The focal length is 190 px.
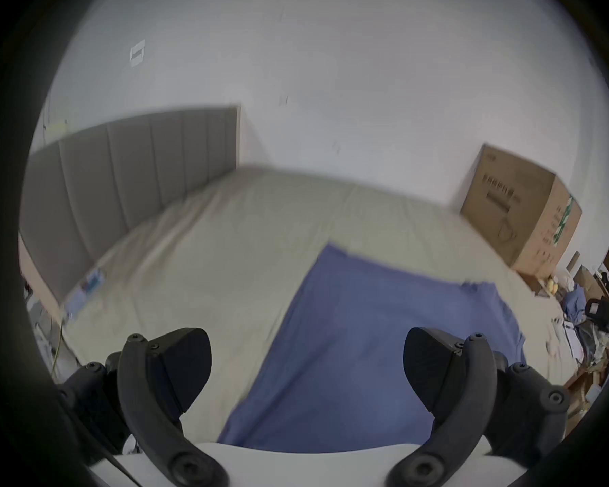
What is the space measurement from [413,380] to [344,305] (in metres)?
0.309

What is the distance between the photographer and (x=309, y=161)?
1.059m

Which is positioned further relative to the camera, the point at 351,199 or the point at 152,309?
the point at 351,199

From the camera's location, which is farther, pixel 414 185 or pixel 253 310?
pixel 414 185

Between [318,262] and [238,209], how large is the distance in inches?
13.73

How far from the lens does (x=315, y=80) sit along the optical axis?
2.562 ft

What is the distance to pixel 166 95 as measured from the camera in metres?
0.863

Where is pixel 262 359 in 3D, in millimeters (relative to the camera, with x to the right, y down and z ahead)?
(-67, 183, 264)

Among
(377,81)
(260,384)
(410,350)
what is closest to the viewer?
(410,350)

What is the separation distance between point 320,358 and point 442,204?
124.6cm

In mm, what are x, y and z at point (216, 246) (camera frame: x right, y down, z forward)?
(-226, 8, 466)

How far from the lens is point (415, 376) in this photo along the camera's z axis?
69 millimetres

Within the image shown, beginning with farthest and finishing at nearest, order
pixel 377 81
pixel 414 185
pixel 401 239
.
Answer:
1. pixel 414 185
2. pixel 377 81
3. pixel 401 239

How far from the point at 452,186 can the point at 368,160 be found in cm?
59.1

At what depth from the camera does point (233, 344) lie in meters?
0.277

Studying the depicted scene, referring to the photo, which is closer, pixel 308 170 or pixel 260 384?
pixel 260 384

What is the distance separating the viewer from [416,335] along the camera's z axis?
8.2 cm

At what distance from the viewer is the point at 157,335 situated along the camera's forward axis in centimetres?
25.2

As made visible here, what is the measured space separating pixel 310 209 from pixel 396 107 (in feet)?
2.533

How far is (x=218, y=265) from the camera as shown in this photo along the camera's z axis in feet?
1.362

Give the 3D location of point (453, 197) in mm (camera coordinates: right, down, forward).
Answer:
(982, -299, 991)

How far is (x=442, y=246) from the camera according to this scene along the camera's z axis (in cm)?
59.8

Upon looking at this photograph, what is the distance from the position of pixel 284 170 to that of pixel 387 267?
2.804 feet
